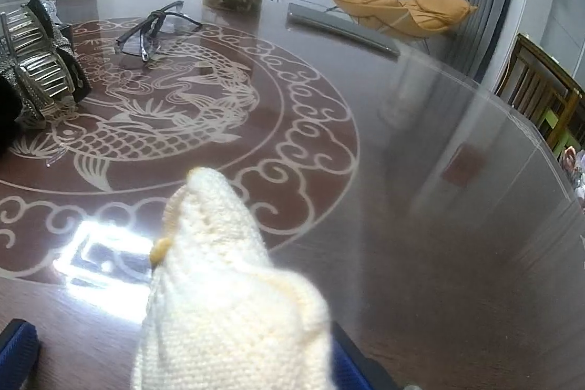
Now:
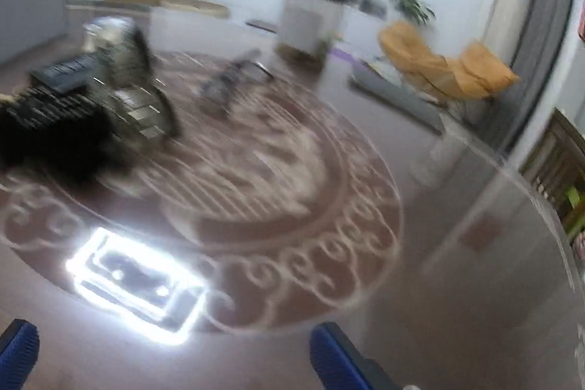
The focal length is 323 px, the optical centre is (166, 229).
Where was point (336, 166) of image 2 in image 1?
[271, 92]
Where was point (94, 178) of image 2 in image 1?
[7, 150]
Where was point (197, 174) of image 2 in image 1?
[111, 124]
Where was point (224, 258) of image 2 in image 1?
[140, 202]
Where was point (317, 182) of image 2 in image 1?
[248, 109]
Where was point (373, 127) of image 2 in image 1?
[317, 55]
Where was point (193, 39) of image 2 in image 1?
[119, 8]
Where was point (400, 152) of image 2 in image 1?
[349, 74]
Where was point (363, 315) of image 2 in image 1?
[322, 241]
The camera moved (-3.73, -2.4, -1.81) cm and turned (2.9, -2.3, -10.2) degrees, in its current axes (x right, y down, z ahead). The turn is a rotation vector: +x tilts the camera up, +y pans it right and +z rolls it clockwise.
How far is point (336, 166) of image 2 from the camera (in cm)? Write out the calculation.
Same point in image 1: (271, 92)
Lens distortion: too large to triangulate
Estimated depth ≈ 25.0 cm
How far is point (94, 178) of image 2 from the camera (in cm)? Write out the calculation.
Same point in image 1: (7, 150)
Lens distortion: too large to triangulate
Estimated depth ≈ 21.1 cm
